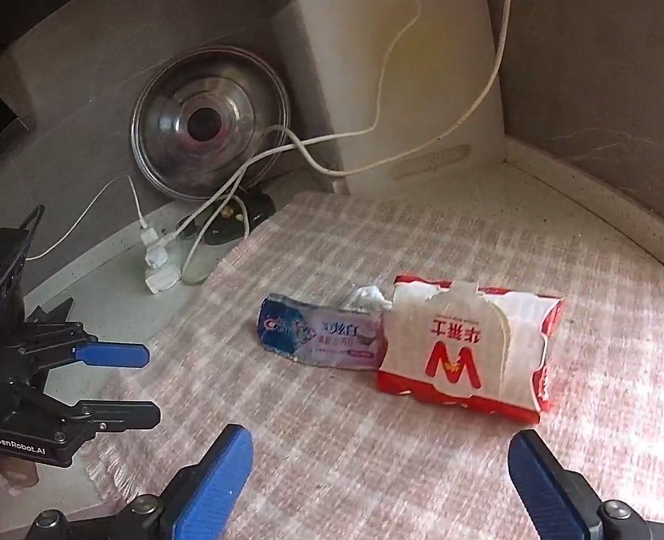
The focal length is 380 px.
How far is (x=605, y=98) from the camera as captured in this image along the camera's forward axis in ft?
1.085

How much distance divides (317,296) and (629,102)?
432mm

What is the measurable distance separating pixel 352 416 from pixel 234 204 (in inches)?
18.32

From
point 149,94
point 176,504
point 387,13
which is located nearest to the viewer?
point 176,504

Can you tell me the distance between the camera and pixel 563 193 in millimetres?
463

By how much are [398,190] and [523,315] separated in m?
0.361

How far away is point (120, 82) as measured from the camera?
0.568 m

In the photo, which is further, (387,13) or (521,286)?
(387,13)

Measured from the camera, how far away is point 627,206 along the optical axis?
0.351 metres

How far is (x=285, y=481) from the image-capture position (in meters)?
0.252

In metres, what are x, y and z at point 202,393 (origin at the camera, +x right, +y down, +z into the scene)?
(-0.132, 0.118, 0.345)

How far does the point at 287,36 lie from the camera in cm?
50.2

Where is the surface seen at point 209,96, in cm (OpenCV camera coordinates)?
(-22.3, -31.2, 59.8)

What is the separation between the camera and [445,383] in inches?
9.91

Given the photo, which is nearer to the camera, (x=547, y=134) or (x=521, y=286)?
(x=521, y=286)

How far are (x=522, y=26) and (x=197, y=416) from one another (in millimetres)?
628

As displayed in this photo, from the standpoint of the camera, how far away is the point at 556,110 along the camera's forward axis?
42.4cm

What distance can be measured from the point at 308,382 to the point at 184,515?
260 millimetres

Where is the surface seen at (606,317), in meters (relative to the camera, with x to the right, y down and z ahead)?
(0.252, 0.036, 0.277)

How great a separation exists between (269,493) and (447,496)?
133 mm

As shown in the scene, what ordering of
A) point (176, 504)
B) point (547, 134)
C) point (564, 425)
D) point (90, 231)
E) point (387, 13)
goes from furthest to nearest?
point (90, 231), point (547, 134), point (387, 13), point (564, 425), point (176, 504)

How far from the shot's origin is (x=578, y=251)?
1.141 ft
